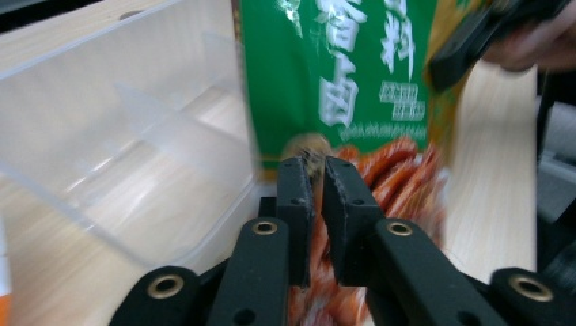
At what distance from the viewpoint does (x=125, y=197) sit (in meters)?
0.223

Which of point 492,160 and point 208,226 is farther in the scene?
point 492,160

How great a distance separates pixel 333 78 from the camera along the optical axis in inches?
5.25

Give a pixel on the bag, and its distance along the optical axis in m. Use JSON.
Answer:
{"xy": [340, 68], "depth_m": 0.134}

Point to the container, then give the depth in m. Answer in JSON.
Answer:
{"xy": [102, 136], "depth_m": 0.233}

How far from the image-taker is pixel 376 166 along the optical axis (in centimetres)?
14.2

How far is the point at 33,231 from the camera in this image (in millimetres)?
201

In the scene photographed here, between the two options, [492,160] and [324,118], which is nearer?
[324,118]

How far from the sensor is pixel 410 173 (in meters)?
0.153

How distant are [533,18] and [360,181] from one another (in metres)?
0.157

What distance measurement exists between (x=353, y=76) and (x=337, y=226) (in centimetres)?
8.3

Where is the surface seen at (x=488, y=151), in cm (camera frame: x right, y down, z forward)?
(19.6, -1.2, 28.7)

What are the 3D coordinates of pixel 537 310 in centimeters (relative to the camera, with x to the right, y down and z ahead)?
(4.3, 2.5, 5.1)

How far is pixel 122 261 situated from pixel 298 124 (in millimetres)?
157

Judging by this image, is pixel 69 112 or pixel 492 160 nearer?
pixel 69 112

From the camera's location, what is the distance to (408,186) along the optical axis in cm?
15.1

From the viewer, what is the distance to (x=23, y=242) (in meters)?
0.196

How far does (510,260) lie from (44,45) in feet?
1.719

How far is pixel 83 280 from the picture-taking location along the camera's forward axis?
18.4cm
